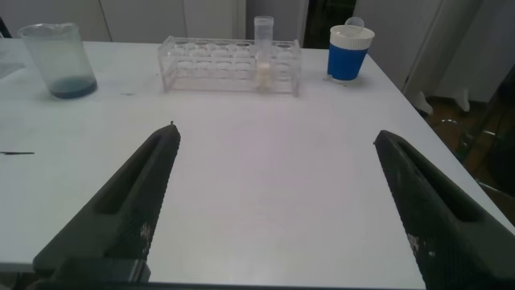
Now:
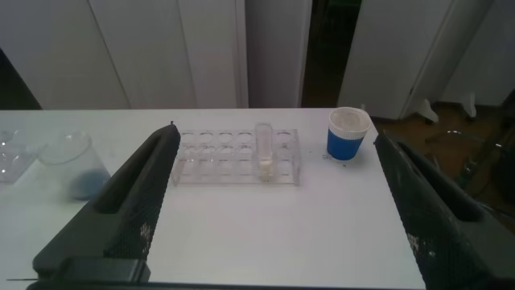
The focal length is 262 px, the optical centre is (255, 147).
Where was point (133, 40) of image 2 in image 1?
[132, 11]
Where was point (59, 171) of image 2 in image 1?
[42, 51]
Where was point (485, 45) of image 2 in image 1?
[477, 40]
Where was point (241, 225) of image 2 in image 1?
[236, 121]
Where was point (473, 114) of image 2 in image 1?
[467, 109]
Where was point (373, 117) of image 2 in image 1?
hidden
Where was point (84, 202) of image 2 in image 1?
[68, 100]
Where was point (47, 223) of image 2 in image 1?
[25, 114]
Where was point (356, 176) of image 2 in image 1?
[357, 92]
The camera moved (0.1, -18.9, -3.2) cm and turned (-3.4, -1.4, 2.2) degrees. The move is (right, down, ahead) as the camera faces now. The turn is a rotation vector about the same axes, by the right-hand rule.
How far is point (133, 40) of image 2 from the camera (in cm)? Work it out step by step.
Match in image 1: (132, 11)
Lens distortion: small
With the camera's turn undone = (132, 11) rotated by (3.4, 1.4, -2.2) degrees = (130, -3)
Disparity in y = -3 - 40 = -43 px
Pixels from centre = -3 - 147 = -150 px
Depth = (focal length * move down - pixels from centre * move ahead) / disparity = (262 * (-18.9) - (-150) * (-3.2)) / (-43) = (-4951.8 - 480) / (-43) = -5431.8 / (-43) = 126.3 cm
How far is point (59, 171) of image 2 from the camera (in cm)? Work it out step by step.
Match in image 1: (42, 51)
Lens distortion: small
With the camera's turn undone = (42, 51) rotated by (3.4, 1.4, -2.2) degrees = (44, 43)
Disparity in y = 43 - 171 = -128 px
Pixels from centre = 43 - 147 = -104 px
Depth = (focal length * move down - pixels from centre * move ahead) / disparity = (262 * (-18.9) - (-104) * (-3.2)) / (-128) = (-4951.8 - 332.8) / (-128) = -5284.6 / (-128) = 41.3 cm
